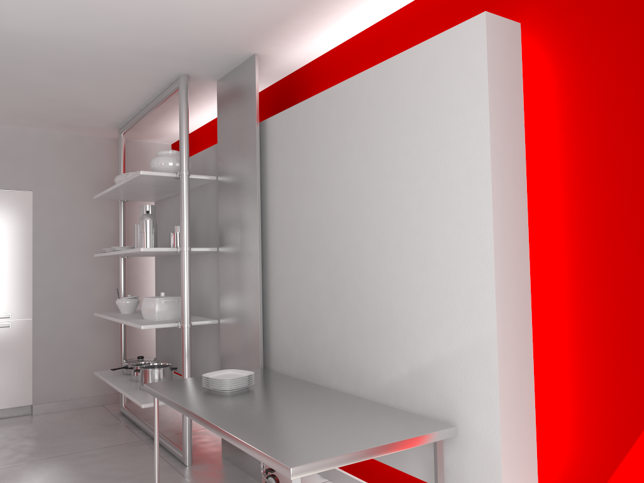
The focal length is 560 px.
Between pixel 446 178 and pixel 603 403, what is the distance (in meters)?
0.99

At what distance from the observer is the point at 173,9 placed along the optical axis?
2827mm

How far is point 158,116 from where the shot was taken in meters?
4.78

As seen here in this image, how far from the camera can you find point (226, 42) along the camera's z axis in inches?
128

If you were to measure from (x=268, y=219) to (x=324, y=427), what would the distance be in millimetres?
1604

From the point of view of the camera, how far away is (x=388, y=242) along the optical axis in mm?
2470

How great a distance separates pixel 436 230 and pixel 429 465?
95cm

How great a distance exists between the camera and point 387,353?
8.11ft

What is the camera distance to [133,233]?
18.4ft

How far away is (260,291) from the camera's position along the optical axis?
3.36 m

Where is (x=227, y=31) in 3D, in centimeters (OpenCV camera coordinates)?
(-53, -117, 310)

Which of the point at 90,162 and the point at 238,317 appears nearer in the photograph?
the point at 238,317

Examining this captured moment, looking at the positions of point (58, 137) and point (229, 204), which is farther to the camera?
point (58, 137)

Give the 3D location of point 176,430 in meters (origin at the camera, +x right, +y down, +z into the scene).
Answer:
(-1.16, 1.51, 4.45)

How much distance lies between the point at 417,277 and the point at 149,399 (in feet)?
7.58

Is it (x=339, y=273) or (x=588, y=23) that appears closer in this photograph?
(x=588, y=23)

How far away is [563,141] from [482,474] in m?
1.27

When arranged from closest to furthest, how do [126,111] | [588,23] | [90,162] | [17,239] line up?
[588,23], [126,111], [17,239], [90,162]

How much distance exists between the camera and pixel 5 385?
4931mm

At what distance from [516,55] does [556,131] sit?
1.07 ft

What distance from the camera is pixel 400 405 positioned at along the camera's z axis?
2.40 meters

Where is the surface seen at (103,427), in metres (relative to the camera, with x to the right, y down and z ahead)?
(-1.80, 1.53, 4.59)

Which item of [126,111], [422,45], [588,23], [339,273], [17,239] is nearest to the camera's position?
[588,23]
